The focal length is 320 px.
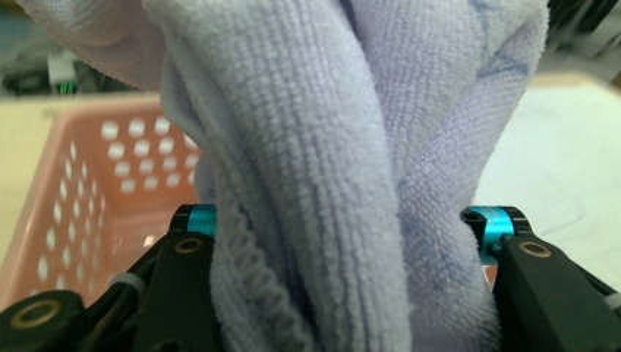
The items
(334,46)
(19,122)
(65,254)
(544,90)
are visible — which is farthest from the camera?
(544,90)

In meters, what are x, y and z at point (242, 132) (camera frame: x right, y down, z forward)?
(-0.012, -0.008, 0.056)

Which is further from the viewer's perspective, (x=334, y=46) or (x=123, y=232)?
(x=123, y=232)

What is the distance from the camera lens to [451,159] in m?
0.067

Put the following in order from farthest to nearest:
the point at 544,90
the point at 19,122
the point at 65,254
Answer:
the point at 544,90, the point at 19,122, the point at 65,254

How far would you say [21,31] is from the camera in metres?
1.554

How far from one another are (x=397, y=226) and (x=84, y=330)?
0.198ft

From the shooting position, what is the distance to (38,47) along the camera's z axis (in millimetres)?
1446

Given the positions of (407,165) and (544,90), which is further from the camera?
(544,90)

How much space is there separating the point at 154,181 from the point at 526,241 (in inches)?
8.90

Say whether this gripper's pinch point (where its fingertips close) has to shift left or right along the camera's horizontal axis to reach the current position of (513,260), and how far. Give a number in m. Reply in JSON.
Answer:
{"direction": "right", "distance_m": 0.035}

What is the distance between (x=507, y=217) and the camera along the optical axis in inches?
3.34

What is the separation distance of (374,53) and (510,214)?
58 mm

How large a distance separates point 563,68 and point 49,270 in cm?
324.5

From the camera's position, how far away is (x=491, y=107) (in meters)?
0.071

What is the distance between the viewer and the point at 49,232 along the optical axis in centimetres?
14.2

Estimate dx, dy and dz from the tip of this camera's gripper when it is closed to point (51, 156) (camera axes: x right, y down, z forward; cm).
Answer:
(-13.6, -1.7, 4.1)

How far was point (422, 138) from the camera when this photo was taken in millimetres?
65

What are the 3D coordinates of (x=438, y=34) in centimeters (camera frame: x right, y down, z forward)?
(2.5, -2.8, 6.2)

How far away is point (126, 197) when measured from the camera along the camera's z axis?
0.754 feet

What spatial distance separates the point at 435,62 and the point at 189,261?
0.066m

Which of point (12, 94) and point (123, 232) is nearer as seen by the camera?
point (123, 232)

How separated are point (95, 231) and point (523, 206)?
1.177ft

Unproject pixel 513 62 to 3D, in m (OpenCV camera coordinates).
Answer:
(0.046, -0.026, 0.072)

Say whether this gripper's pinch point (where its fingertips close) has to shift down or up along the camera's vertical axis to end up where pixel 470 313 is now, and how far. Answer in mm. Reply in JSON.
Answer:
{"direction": "down", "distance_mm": 21}

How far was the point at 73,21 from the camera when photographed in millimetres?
82

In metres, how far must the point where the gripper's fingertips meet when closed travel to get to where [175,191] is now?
0.169
